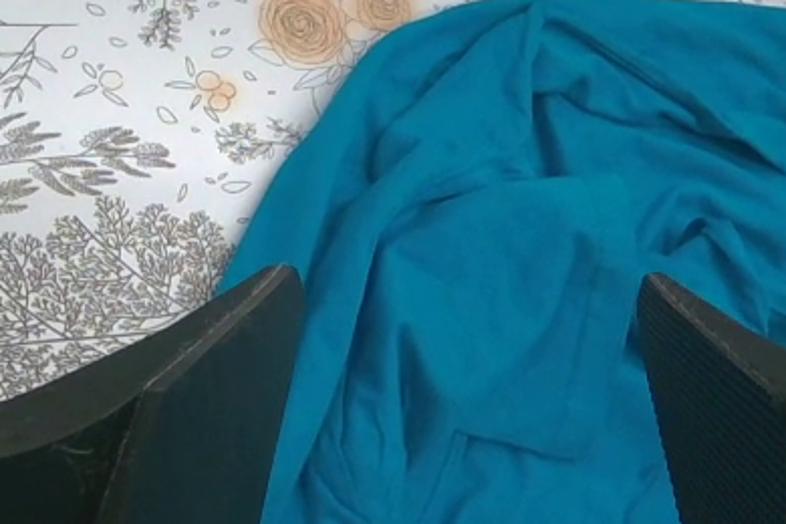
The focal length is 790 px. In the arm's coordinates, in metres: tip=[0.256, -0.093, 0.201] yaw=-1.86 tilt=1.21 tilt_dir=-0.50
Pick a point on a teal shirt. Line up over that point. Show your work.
Teal shirt: at (522, 154)
Spot straight below the gripper: (236, 351)
Gap right in the picture ≈ 0.111 m
Gap up in the picture ≈ 0.089 m
Picture right, in the arm's axes = (cos(yaw), sin(yaw)) = (cos(-1.86), sin(-1.86)) = (-0.285, -0.958)
Picture up, in the arm's axes = (-sin(yaw), cos(yaw)) = (0.958, -0.285)
Move = gap right × picture right + gap up × picture up = 0.111 × (-0.285, -0.958) + 0.089 × (0.958, -0.285) = (0.054, -0.132) m
Goal = tip + move = (0.256, -0.093) + (0.054, -0.132) = (0.310, -0.225) m
Distance to move = √(0.054² + (-0.132)²) = 0.143 m
Lined up before the move (within 0.02 m)? 0.143 ≥ 0.02, so no
